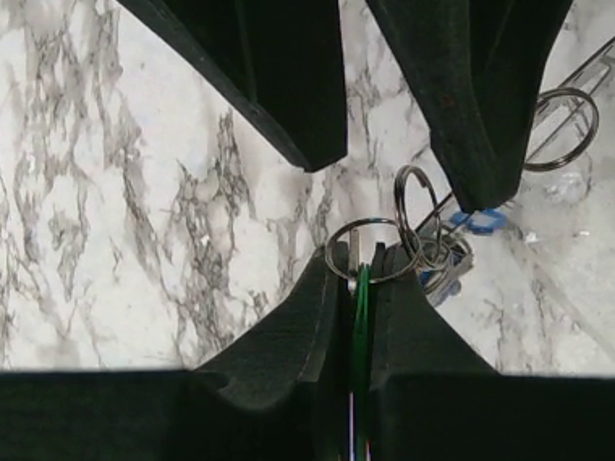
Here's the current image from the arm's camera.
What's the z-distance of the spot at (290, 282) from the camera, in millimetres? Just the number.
417
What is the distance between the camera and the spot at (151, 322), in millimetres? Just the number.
488
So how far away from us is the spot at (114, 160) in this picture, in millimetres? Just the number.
484
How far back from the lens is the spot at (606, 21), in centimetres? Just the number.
29.3
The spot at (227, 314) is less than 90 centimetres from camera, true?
Yep
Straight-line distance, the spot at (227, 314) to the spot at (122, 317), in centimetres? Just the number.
10.0
